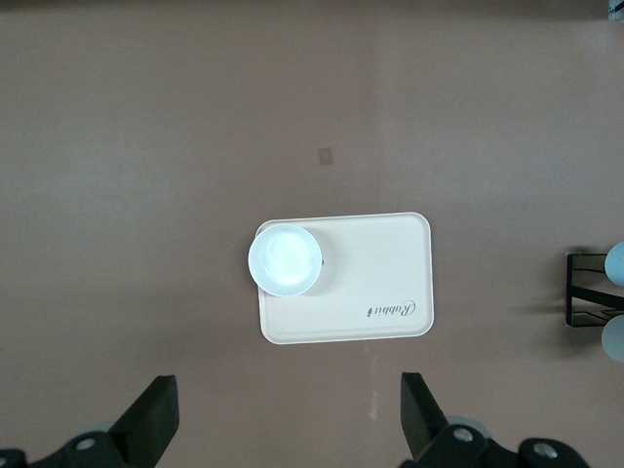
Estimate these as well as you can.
Question: Need depth of the surface at (370, 290) from the camera.
Answer: 66.9 cm

Question: Need depth of the surface at (358, 164) from the camera.
Answer: 66.0 cm

Question: Need depth of the surface at (565, 338) from the camera.
Answer: 67.6 cm

Question: Need depth of the surface at (66, 436) from the camera.
Answer: 67.8 cm

Question: Need depth of the surface at (237, 283) from the camera.
Answer: 66.9 cm

Question: Need depth of the surface at (559, 104) from the camera.
Answer: 65.7 cm

